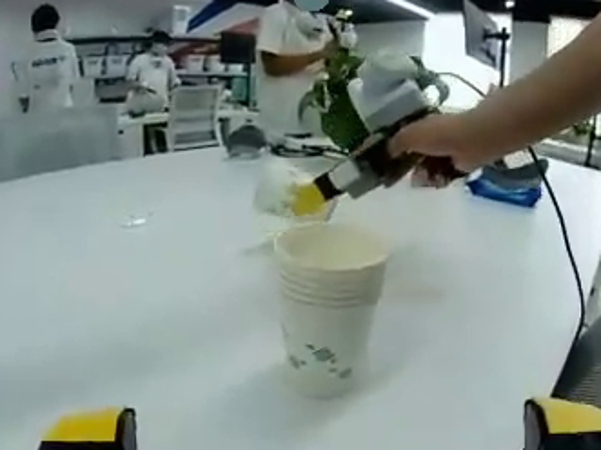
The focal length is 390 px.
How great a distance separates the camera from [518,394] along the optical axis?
0.798ft

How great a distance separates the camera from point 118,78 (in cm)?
441.5

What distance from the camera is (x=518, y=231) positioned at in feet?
1.953

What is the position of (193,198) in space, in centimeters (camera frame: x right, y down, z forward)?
(-20.6, -5.0, 71.9)

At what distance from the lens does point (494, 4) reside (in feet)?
14.702

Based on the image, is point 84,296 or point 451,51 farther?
point 451,51

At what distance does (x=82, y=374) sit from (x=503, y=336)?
374 millimetres

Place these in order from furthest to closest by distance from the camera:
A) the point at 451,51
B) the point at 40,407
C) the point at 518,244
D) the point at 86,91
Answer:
the point at 451,51 > the point at 86,91 > the point at 518,244 > the point at 40,407

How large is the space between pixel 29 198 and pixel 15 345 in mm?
580

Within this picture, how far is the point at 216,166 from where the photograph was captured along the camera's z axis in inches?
40.53

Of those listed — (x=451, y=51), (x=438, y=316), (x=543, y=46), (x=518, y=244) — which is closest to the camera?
(x=438, y=316)

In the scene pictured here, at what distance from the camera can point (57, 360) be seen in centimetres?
26.6

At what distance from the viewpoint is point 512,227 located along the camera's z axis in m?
0.617

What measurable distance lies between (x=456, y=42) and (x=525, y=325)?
603.2cm

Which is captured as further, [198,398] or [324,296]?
[198,398]

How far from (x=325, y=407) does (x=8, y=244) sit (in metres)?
0.541

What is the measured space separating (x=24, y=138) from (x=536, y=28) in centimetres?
612.3

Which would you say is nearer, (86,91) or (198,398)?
(198,398)

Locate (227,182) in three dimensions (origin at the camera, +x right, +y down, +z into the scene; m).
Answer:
(-0.163, -0.095, 0.848)

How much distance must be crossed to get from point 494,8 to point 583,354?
6.095 m

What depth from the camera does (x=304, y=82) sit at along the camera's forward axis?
5.404 ft

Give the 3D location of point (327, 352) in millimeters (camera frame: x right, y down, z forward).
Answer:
(17, 82, 236)

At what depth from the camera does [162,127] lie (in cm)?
294.2
